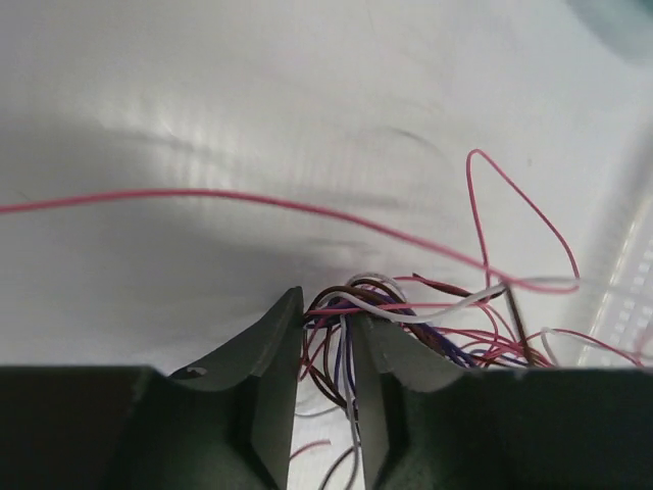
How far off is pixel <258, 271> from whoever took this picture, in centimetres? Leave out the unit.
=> 14.2
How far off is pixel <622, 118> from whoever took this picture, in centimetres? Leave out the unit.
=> 26.6
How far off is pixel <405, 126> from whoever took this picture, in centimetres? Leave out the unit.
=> 16.0
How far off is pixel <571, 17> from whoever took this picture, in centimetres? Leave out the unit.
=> 20.2
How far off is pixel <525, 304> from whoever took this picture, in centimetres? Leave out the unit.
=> 26.2
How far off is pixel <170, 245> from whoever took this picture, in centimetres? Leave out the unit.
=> 12.2
